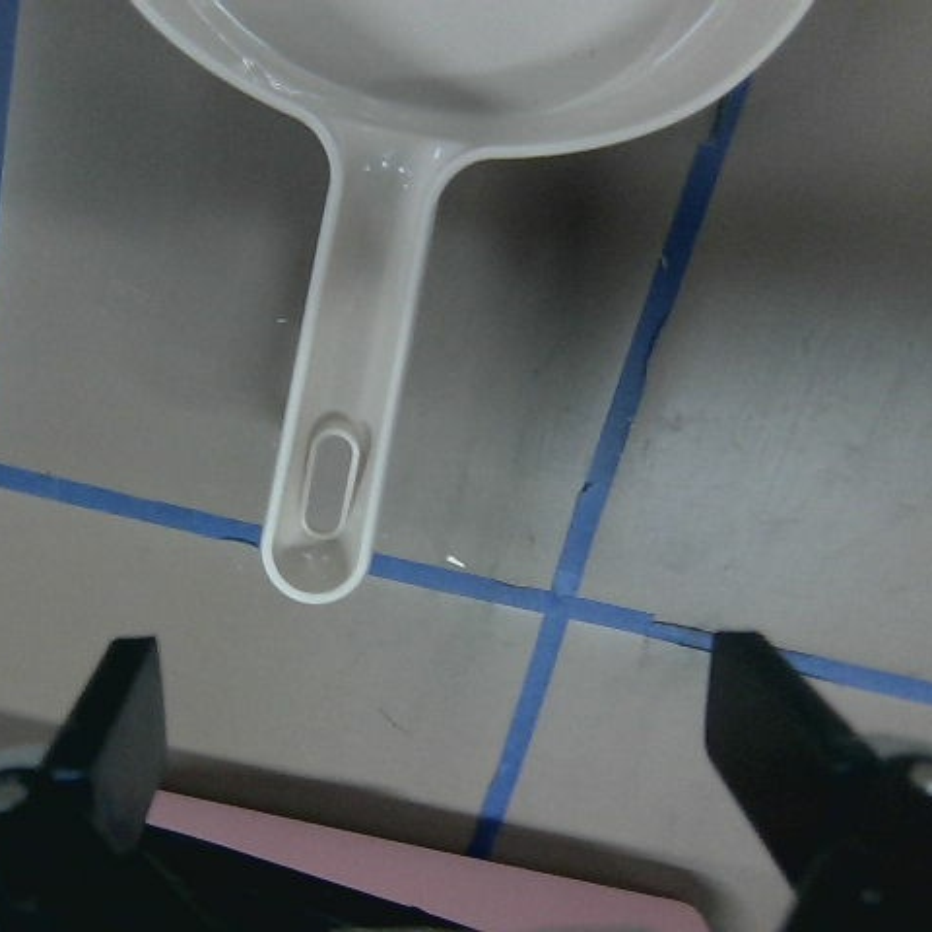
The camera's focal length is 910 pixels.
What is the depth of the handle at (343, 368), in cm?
29.2
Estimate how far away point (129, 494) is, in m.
0.35
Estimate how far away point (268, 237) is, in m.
0.32
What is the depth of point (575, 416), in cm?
33.8
